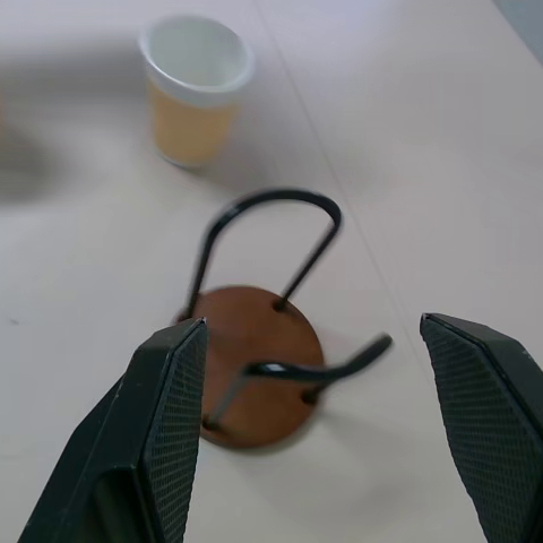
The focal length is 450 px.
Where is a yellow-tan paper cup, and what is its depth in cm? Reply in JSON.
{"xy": [200, 65], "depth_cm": 33.0}
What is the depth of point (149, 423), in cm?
6.5
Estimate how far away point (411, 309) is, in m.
0.34
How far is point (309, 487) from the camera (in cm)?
26.4
